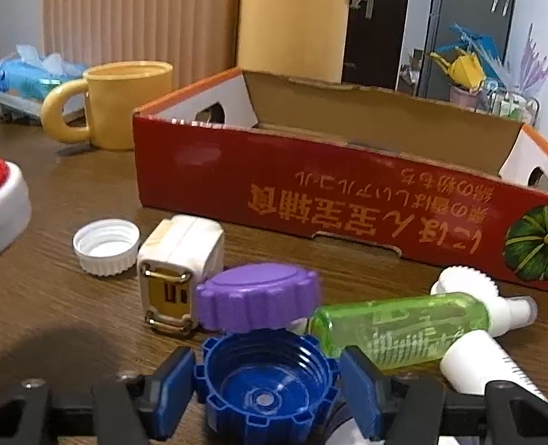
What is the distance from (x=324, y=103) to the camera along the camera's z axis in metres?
0.471

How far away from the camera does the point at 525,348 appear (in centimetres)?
21.3

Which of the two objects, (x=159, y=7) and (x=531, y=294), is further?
(x=159, y=7)

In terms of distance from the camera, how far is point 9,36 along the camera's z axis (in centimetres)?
303.3

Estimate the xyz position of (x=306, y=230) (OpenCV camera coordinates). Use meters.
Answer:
(0.021, 0.005, 0.291)

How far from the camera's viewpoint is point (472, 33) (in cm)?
234.9

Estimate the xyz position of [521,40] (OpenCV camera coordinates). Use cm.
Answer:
(146.7, -111.3, 214.9)

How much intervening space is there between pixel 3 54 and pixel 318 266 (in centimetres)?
405.7

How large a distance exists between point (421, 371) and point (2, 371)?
20.1cm

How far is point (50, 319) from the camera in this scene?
205 millimetres

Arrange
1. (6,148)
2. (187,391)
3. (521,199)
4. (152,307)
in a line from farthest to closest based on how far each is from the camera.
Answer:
1. (6,148)
2. (521,199)
3. (152,307)
4. (187,391)

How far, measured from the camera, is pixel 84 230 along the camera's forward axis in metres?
0.256

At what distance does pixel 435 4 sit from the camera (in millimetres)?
2575

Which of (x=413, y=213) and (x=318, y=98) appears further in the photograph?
(x=318, y=98)

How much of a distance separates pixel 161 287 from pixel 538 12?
2.497m

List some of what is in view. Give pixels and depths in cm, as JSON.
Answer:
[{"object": "purple cap", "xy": [259, 297], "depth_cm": 14.7}, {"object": "open red cardboard box", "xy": [361, 194], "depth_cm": 26.7}, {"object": "blue cap", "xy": [267, 388], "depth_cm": 14.9}, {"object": "white cap", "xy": [107, 247], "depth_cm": 24.8}, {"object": "green bottle", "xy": [403, 323], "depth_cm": 18.4}, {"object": "white tube", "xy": [485, 358], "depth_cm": 16.8}]

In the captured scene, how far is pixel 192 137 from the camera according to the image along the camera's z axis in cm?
27.8

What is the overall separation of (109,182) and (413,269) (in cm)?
25.4
